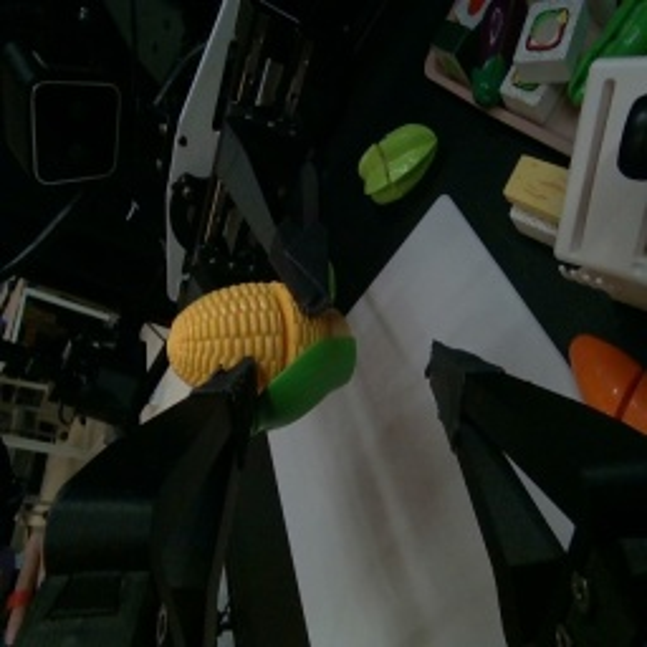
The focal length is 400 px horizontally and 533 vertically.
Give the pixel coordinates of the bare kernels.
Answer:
(236, 329)

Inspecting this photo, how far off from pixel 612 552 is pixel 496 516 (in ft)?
0.129

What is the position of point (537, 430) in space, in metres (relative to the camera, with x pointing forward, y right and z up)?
(0.085, 0.046, -0.018)

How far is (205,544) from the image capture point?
0.347ft

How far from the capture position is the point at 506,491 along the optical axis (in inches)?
4.39

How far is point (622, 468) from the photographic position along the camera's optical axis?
0.238 ft

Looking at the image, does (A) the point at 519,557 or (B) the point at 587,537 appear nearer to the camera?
(B) the point at 587,537

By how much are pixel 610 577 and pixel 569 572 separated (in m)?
0.011

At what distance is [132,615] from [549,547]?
98 millimetres

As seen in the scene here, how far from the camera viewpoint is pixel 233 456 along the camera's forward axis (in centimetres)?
12.1

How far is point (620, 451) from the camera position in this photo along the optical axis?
3.00 inches

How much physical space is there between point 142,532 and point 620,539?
86mm

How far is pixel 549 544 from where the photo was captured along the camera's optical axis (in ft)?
0.338

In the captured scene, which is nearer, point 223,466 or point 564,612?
point 564,612

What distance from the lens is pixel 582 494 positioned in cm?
7.2

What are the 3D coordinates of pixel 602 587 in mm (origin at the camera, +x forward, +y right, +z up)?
(69, 48, -35)

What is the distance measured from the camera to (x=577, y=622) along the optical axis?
0.076 meters
